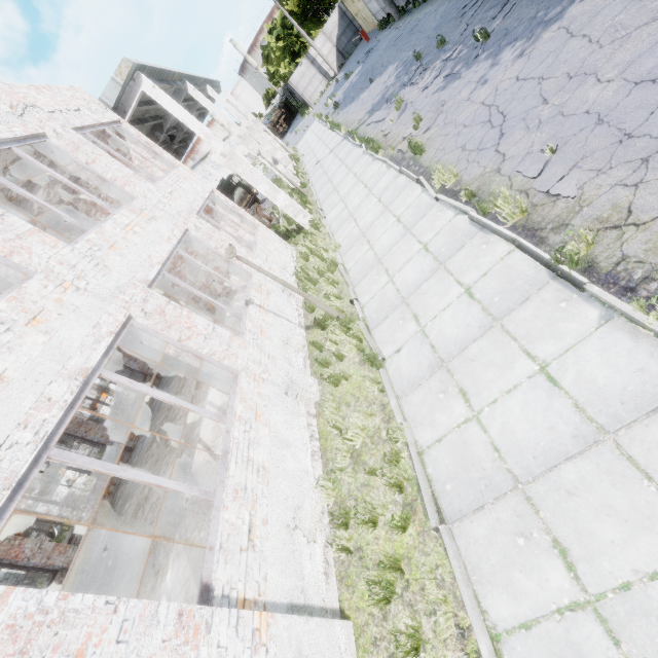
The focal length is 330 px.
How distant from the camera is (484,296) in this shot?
527 centimetres

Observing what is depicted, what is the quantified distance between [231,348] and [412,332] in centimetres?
352

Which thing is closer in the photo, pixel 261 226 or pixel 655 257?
pixel 655 257

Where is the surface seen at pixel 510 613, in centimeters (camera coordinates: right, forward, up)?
(173, 314, -271)

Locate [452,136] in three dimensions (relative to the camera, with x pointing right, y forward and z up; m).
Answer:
(3.31, 8.78, 5.15)

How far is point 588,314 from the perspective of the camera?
3.94 m

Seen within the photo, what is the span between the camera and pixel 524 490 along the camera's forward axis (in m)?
3.54

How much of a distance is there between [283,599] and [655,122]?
799 centimetres

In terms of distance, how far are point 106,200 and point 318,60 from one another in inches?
1398

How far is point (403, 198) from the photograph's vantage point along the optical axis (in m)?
9.17

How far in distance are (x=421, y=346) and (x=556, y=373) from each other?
216 cm

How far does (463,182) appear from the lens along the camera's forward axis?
734 cm

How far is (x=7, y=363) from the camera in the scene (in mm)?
3805

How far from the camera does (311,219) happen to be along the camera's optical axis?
14.8 meters

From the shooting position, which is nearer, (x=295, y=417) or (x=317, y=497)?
(x=317, y=497)

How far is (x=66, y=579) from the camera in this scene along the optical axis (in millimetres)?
10344

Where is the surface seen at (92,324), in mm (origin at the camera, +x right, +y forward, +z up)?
(-3554, 4934, 69)

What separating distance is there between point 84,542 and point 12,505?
11.2 m

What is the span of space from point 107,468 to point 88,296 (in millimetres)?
2833

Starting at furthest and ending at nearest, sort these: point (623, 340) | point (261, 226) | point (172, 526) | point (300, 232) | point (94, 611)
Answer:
point (300, 232), point (261, 226), point (172, 526), point (623, 340), point (94, 611)

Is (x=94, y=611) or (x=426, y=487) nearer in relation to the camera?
(x=94, y=611)

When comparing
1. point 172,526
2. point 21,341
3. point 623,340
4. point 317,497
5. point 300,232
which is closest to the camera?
point 623,340

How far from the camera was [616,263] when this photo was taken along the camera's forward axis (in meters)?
3.98
